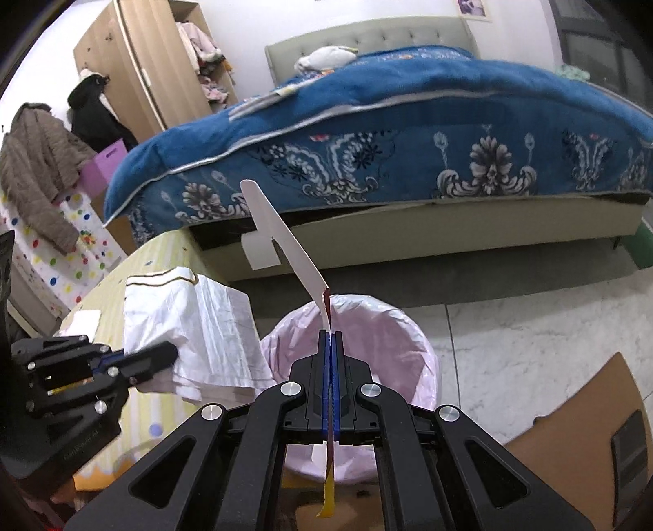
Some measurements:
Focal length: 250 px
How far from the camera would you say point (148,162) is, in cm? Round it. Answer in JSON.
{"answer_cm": 41}
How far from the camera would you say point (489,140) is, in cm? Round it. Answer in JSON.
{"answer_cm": 33}
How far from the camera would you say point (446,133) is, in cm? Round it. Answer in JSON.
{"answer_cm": 34}
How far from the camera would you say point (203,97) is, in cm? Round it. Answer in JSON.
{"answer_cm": 143}
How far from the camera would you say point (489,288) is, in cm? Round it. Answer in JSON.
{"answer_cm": 62}
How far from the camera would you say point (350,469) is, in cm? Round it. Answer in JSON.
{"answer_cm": 22}
